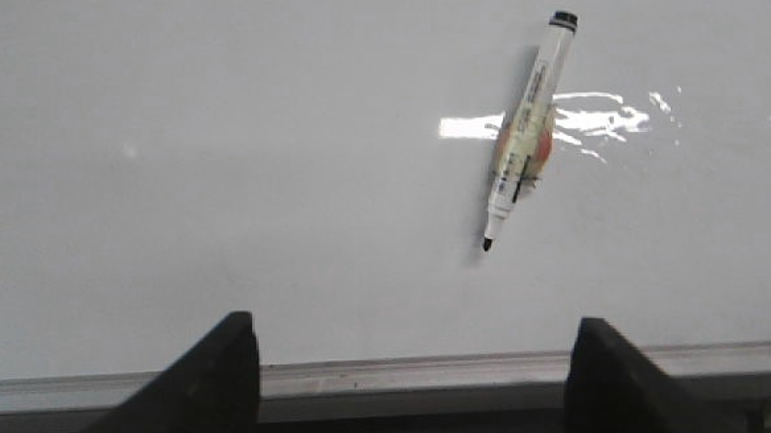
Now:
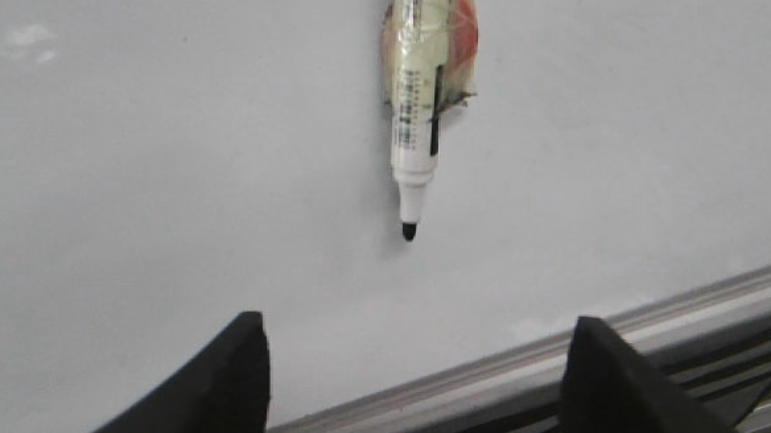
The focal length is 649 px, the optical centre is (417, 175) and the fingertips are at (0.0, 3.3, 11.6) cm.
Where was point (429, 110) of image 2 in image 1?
[517, 176]
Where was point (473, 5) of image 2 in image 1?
[551, 135]
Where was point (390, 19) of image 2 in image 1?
[508, 129]
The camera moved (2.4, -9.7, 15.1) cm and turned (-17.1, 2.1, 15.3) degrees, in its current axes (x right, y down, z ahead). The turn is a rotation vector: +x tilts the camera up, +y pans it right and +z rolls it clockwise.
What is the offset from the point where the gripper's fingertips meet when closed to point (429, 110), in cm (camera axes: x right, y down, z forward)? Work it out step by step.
In image 1: (517, 176)
Lens distortion: small
Corrected for the turn = (517, 176) rotated by (17.1, -2.1, -15.3) degrees = (467, -46)
Shift in y = -46 - 110 = -156 px
Pixels from centre = -46 - 175 = -221 px
Depth = (focal length * move down - pixels from centre * move ahead) / shift = (649 * (-9.7) - (-221) * 15.1) / (-156) = (-6295.3 - (-3337.1)) / (-156) = -2958.2 / (-156) = 19.0 cm
Right of the camera = (x - centre x) * depth / focal length = (429 - 417) * 19.0 / 649 = 0.4 cm
Down from the camera = (y - centre y) * depth / focal length = (110 - 175) * 19.0 / 649 = -1.9 cm
Offset = (right, down, depth) - fingertips = (0.4, -1.9, 19.0) - (0.0, 3.3, 11.6) = (0.4, -5.2, 7.4) cm
Between the fingers? no
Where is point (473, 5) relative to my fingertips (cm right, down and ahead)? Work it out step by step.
In image 1: (551, 135)
Lens distortion: small
Corrected for the turn = (551, 135) rotated by (17.1, -2.1, -15.3) degrees = (492, -100)
Shift in y = -100 - 5 = -105 px
Pixels from centre = -100 - 175 = -275 px
Depth = (focal length * move down - pixels from centre * move ahead) / shift = (649 * (-9.7) - (-275) * 15.1) / (-105) = (-6295.3 - (-4152.5)) / (-105) = -2142.8 / (-105) = 20.4 cm
Right of the camera = (x - centre x) * depth / focal length = (473 - 417) * 20.4 / 649 = 1.8 cm
Down from the camera = (y - centre y) * depth / focal length = (5 - 175) * 20.4 / 649 = -5.3 cm
Offset = (right, down, depth) - fingertips = (1.8, -5.3, 20.4) - (0.0, 3.3, 11.6) = (1.8, -8.6, 8.8) cm
Between the fingers? no
